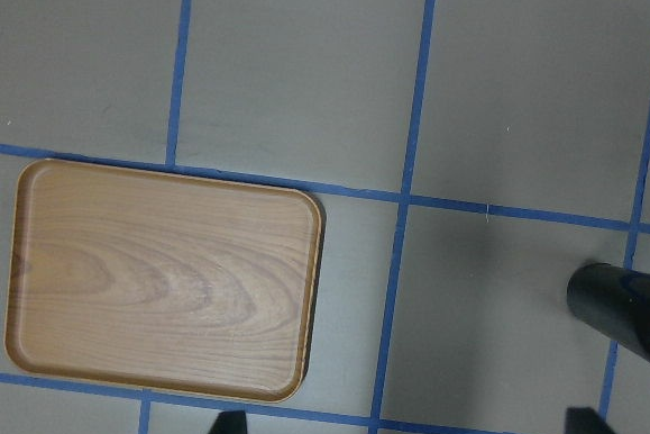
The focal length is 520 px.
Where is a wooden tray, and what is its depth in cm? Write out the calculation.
Position in the image: (158, 280)
Edge pixels: (13, 262), (312, 299)
Apparent size = sqrt((312 - 13)^2 + (299 - 262)^2) = 301 px
True size: about 31.1 cm
Depth = focal length * true size / apparent size = 520 * 31.1 / 301 = 53.7 cm
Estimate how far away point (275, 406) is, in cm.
55.1
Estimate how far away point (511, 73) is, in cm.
53.0
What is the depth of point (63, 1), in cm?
51.9
